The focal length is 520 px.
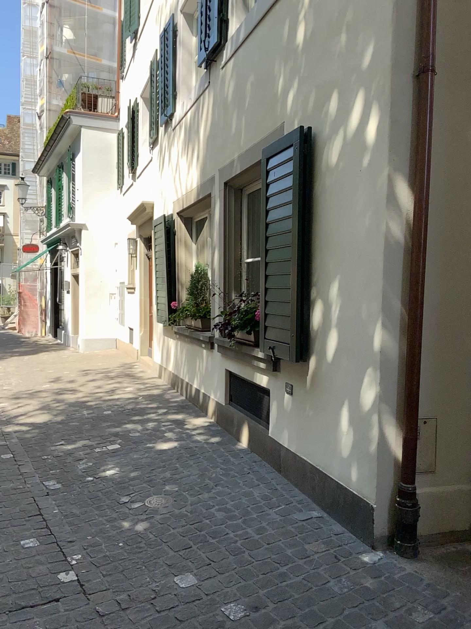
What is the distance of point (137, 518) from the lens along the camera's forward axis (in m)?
3.21

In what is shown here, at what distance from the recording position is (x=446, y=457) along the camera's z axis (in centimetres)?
286

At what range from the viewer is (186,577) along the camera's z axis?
8.41 feet

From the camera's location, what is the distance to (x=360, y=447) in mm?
2936

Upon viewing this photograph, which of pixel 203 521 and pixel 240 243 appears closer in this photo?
pixel 203 521

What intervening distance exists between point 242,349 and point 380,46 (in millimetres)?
2571

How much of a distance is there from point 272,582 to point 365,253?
68.2 inches

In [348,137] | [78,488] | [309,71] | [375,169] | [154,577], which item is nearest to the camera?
[154,577]

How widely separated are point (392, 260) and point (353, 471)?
1.21 meters

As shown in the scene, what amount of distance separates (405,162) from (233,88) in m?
2.68

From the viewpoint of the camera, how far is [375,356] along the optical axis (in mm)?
2822

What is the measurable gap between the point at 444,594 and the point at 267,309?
2075 mm

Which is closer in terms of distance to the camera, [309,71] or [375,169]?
[375,169]

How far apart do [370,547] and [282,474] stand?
1.12 meters

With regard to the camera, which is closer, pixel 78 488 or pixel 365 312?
pixel 365 312

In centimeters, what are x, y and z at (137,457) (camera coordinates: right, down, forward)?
(-81, 118, 431)

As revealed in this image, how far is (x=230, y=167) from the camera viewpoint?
4.84 m

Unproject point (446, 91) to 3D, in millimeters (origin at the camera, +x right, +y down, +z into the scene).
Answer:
(1093, -1153, 2732)

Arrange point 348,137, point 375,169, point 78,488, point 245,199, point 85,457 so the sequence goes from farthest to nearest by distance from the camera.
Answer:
point 245,199 > point 85,457 > point 78,488 > point 348,137 > point 375,169

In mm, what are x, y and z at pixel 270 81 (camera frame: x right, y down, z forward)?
(257, -1783, 4047)

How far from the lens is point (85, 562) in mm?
2727

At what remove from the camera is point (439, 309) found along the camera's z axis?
2814 mm

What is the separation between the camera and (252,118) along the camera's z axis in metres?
4.37
